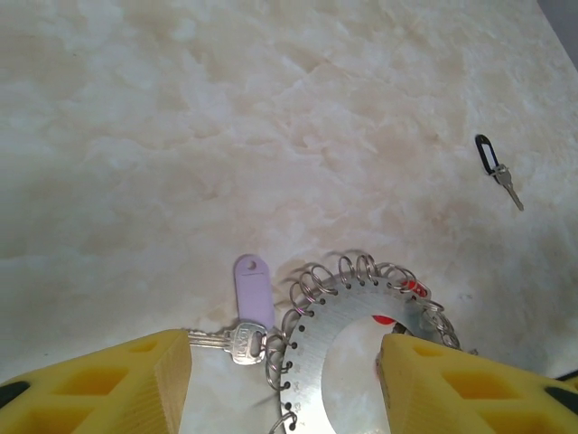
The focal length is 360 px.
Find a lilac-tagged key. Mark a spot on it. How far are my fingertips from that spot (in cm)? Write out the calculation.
Where the fingertips would meet: pixel (286, 349), depth ≈ 9.4 cm
Lilac-tagged key: pixel (251, 270), depth ≈ 22.9 cm
Ahead = object depth - fingertip depth = 22.9 - 9.4 = 13.5 cm
Right of the fingertips ≈ -2.1 cm
Down from the fingertips ≈ -0.2 cm
Straight-line distance = √(ahead² + right² + down²) = √(13.5² + (-2.1)² + (-0.2)²) = 13.7 cm
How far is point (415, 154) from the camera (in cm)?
32.8
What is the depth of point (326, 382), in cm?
22.5
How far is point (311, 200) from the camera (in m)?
0.265
